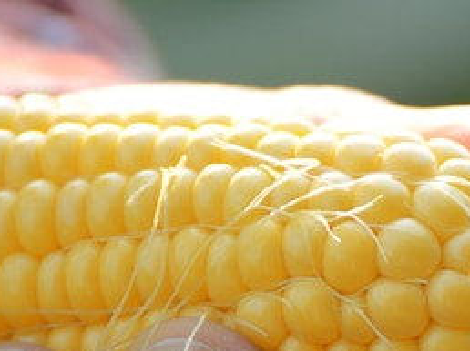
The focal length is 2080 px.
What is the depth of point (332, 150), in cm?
32.9
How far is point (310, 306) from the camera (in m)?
0.316
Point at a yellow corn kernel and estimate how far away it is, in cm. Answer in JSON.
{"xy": [19, 291], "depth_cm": 33.6}
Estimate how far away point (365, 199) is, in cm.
31.9
